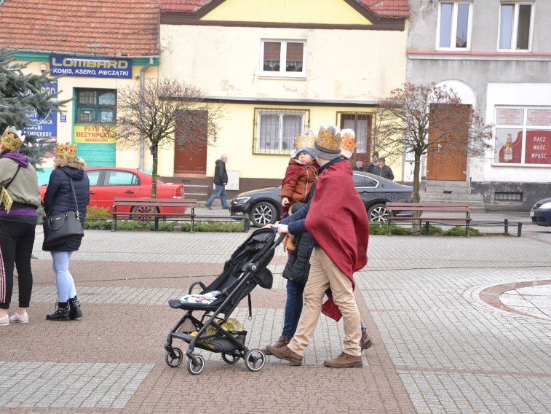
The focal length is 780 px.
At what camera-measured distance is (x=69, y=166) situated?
8.23 metres

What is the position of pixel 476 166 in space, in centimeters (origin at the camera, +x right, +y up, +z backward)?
(705, 142, -2756)

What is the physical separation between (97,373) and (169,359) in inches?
23.4

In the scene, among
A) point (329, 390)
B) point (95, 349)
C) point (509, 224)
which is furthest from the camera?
point (509, 224)

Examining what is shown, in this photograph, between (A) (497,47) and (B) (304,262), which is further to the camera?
(A) (497,47)

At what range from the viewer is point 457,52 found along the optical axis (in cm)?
2760

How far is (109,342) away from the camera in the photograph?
7205mm

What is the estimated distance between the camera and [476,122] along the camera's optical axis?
1945 cm

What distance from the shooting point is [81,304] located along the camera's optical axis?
909 centimetres

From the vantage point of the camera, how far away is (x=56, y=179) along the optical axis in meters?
8.13

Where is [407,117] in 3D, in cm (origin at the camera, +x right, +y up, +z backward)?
(322, 218, -1917)

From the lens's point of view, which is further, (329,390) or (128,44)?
(128,44)

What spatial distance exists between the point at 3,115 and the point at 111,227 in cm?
975

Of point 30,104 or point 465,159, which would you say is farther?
point 465,159

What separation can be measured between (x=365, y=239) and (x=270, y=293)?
3.70 metres

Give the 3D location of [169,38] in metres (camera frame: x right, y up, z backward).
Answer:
(-3.75, 5.99, -27.74)

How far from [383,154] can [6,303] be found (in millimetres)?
19639

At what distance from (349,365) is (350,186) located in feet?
4.82

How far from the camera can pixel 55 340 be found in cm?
728

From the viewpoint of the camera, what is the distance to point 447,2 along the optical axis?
27687 mm

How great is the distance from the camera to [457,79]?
2768 centimetres

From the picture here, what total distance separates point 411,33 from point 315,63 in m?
3.53

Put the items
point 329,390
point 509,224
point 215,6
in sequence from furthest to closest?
point 215,6, point 509,224, point 329,390
